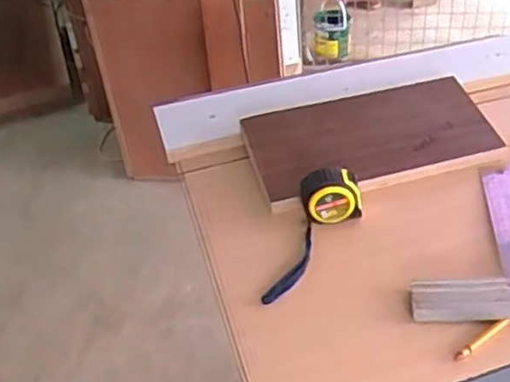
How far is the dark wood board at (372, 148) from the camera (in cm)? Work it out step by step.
Opposite edges: (252, 165), (480, 110)
True size: about 29.4 cm
Size in the image = sqrt((480 - 252)^2 + (165 - 110)^2) = 235 px
Focal length: about 680 px
Distance from the camera = focal length * true size / size in the image = 680 * 29.4 / 235 = 85.1 cm
